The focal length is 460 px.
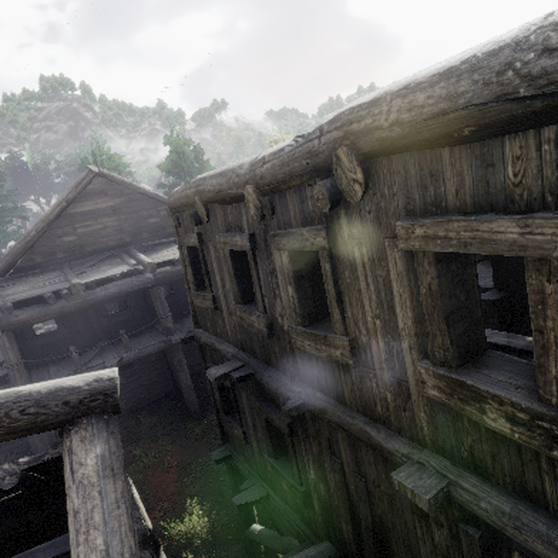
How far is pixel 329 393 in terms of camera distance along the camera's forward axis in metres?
5.24

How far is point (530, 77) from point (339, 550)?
6184mm

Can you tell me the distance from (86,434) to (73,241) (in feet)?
48.3

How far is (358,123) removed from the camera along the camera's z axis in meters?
3.43

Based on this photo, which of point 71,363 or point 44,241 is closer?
point 71,363

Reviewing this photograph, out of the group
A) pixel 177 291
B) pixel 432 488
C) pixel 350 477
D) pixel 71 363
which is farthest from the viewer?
pixel 177 291

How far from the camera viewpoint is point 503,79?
2.28m

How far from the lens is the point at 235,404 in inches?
349

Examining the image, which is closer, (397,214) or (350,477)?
(397,214)

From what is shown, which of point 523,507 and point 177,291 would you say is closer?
point 523,507

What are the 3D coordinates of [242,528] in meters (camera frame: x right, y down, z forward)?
(-0.85, 6.11, 11.01)

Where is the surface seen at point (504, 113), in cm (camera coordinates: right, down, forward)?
(119, -87, 231)

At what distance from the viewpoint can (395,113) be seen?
9.99 ft

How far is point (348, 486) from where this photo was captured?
5.30 m

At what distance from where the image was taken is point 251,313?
6743 mm

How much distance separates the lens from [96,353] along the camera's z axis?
16202 millimetres

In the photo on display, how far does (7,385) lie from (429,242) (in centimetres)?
1652

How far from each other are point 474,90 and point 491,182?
0.52 metres

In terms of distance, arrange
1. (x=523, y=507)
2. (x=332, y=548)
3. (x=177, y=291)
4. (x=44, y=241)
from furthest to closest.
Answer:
(x=177, y=291), (x=44, y=241), (x=332, y=548), (x=523, y=507)

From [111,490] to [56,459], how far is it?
3.79m

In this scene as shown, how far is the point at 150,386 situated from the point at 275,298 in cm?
1398

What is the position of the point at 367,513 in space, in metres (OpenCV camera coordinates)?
(1.01, 2.65, 4.94)

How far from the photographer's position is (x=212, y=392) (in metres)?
10.3
